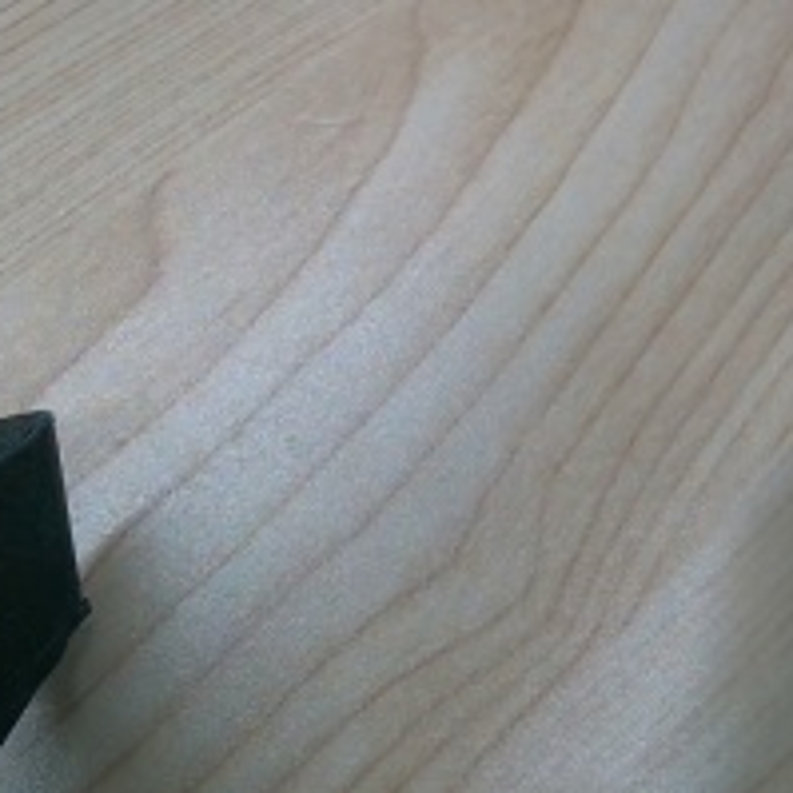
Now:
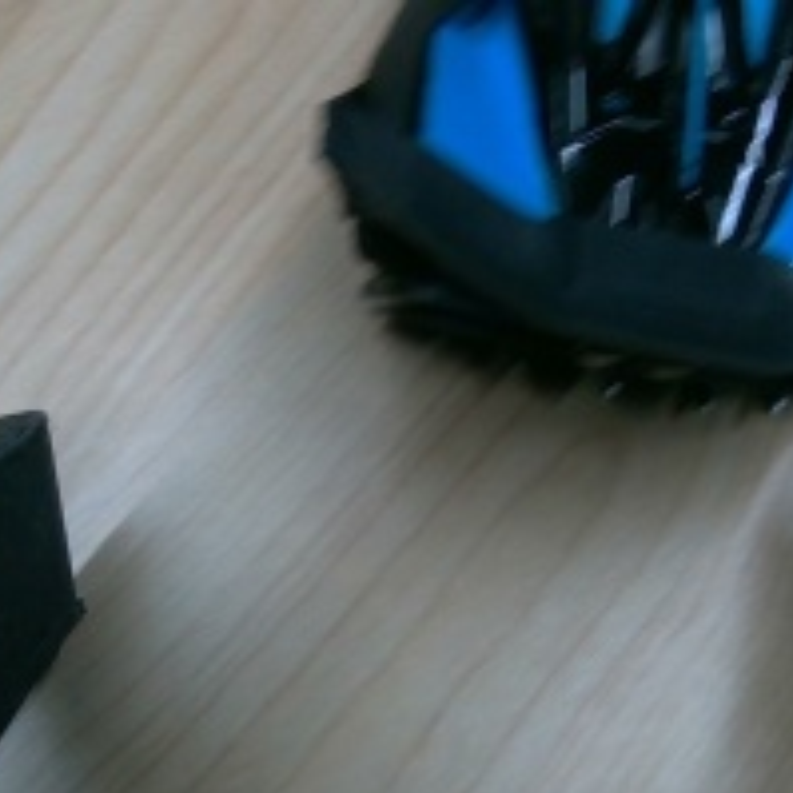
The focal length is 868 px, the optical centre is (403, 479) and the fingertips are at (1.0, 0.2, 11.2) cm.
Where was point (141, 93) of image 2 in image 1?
[682, 150]
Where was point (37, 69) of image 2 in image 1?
[575, 111]
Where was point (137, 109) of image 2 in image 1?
[681, 165]
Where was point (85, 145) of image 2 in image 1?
[631, 197]
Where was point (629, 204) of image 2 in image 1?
out of view
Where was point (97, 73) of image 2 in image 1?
[635, 123]
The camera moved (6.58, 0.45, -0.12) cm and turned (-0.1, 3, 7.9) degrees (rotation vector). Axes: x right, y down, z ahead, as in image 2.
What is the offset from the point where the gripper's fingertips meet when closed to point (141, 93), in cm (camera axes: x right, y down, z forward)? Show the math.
Same point in image 1: (682, 150)
Lens distortion: small
With the camera's turn undone = (682, 150) rotated by (0.1, -3, -7.9) degrees = (586, 121)
Parallax in x = 586 - 141 = 445 px
Pixels from centre = 586 - 403 = 183 px
Depth = (focal length · move right - pixels from centre · move ahead) / parallax = (868 · 6.58 - 183 · (-0.12)) / 445 = (5711.44 - (-21.96)) / 445 = 5733.4 / 445 = 12.9 cm
Right of the camera = (x - centre x) · depth / focal length = (141 - 403) · 12.9 / 868 = -3.9 cm
Down from the camera = (y - centre y) · depth / focal length = (93 - 479) · 12.9 / 868 = -5.7 cm
From the fingertips = (right, down, depth) - fingertips = (-3.9, -5.7, 12.9) - (1.0, 0.2, 11.2) = (-4.9, -5.9, 1.7) cm
Between the fingers? no
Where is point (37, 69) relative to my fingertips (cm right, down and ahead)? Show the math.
Same point in image 1: (575, 111)
Lens distortion: small
With the camera's turn undone = (575, 111) rotated by (0.1, -3, -7.9) degrees = (477, 95)
Parallax in x = 477 - 37 = 440 px
Pixels from centre = 477 - 403 = 74 px
Depth = (focal length · move right - pixels from centre · move ahead) / parallax = (868 · 6.58 - 74 · (-0.12)) / 440 = (5711.44 - (-8.88)) / 440 = 5720.32 / 440 = 13.0 cm
Right of the camera = (x - centre x) · depth / focal length = (37 - 403) · 13.0 / 868 = -5.5 cm
Down from the camera = (y - centre y) · depth / focal length = (69 - 479) · 13.0 / 868 = -6.1 cm
From the fingertips = (right, down, depth) - fingertips = (-5.5, -6.1, 13.0) - (1.0, 0.2, 11.2) = (-6.5, -6.3, 1.8) cm
Between the fingers? no
